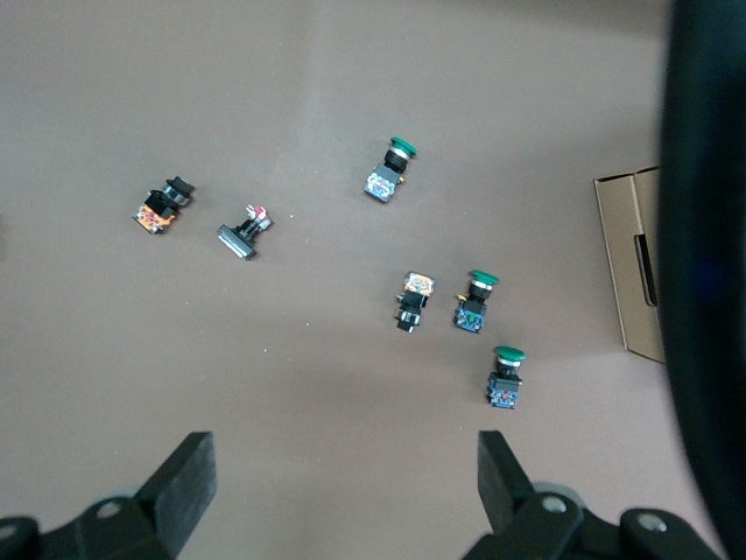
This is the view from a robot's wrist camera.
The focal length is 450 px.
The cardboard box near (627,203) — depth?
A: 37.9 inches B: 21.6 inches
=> B: 21.6 inches
